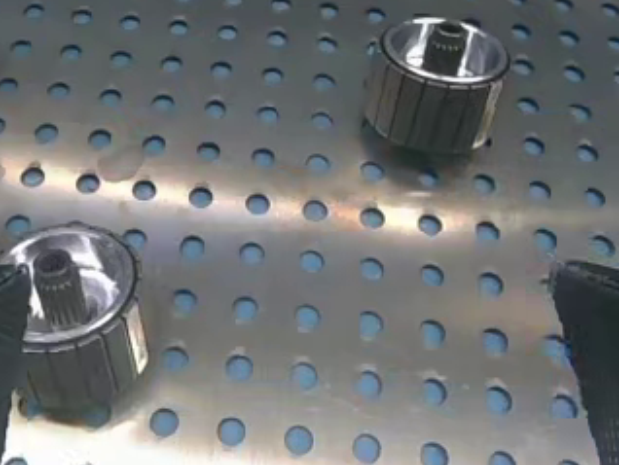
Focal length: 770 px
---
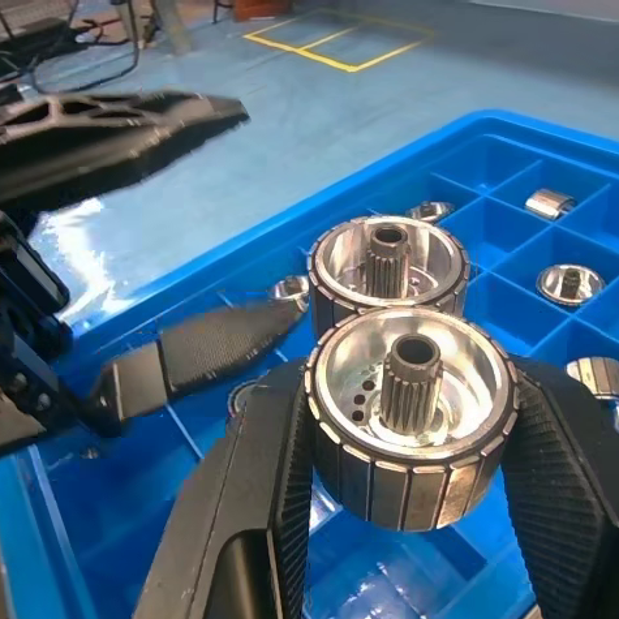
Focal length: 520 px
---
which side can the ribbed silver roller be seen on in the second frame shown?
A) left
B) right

B

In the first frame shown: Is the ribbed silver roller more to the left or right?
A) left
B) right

B

